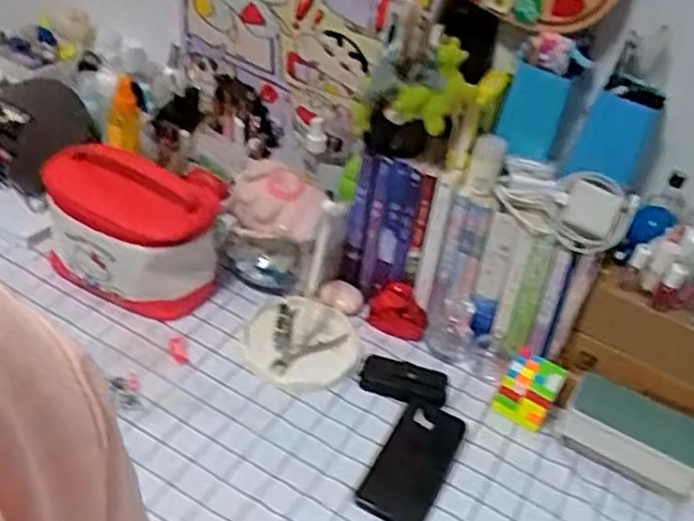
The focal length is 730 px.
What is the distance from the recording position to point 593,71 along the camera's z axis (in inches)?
32.27

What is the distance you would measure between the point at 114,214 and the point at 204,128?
295 millimetres

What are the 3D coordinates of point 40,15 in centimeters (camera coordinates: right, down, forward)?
(-47.0, -37.6, 113.1)

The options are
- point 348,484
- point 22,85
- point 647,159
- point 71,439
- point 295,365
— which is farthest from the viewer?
point 22,85

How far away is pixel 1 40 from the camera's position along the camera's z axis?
1094 mm

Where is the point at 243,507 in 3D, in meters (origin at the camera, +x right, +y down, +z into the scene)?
(-0.102, 0.243, 0.725)

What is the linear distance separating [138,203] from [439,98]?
0.357 metres

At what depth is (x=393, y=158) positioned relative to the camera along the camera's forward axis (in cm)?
86.2

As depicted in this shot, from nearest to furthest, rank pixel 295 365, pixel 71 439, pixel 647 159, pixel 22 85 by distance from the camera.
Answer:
pixel 71 439
pixel 295 365
pixel 647 159
pixel 22 85

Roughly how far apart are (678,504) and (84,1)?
3.439ft

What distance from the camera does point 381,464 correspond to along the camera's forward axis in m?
0.788

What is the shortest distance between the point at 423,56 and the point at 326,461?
454 mm

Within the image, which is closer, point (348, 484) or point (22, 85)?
point (348, 484)

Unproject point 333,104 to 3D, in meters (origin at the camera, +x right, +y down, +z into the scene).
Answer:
(-0.018, -0.213, 0.996)

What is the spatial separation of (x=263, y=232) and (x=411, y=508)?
0.365 metres

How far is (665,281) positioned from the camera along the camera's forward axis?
80.0cm

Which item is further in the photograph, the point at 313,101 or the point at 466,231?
the point at 313,101

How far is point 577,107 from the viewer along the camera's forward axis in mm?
874

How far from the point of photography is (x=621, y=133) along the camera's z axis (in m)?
0.903

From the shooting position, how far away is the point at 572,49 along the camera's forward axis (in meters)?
0.793

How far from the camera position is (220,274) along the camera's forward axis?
961 mm

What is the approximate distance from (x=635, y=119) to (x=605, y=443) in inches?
14.91

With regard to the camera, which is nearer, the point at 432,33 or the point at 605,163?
the point at 432,33
